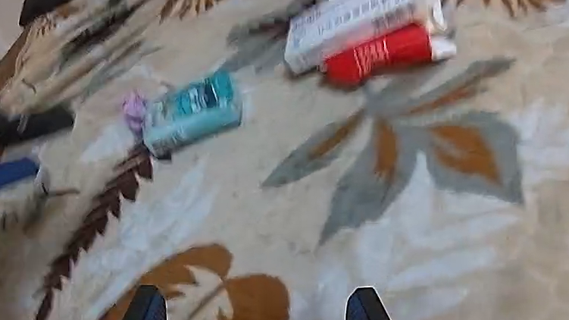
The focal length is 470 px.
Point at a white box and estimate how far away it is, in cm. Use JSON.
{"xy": [356, 15], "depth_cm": 28.5}
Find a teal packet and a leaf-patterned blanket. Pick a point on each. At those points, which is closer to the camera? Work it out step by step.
Teal packet: pixel (194, 111), depth ~ 33.1 cm
Leaf-patterned blanket: pixel (526, 259), depth ~ 16.8 cm
Compare the depths: 16.8 < 33.1
Closer to the camera: leaf-patterned blanket
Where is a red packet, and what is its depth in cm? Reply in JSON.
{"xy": [376, 54], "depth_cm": 27.4}
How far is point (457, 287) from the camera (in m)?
0.177
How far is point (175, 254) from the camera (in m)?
0.269
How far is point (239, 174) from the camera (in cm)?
29.4
